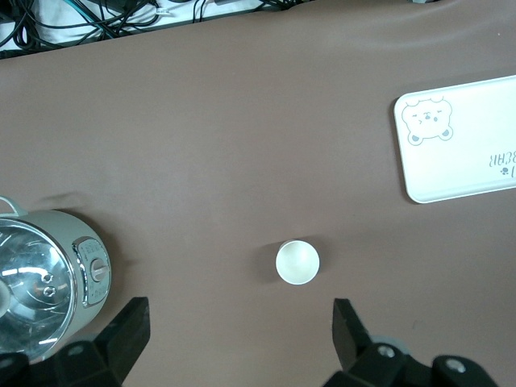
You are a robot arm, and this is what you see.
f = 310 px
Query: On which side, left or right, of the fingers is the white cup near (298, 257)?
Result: Right.
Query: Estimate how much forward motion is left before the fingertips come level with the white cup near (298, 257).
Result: Approximately 392 millimetres.
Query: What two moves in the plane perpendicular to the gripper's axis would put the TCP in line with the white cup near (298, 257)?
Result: 78 millimetres to the right, then 81 millimetres down.
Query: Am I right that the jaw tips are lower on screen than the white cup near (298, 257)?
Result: Yes.
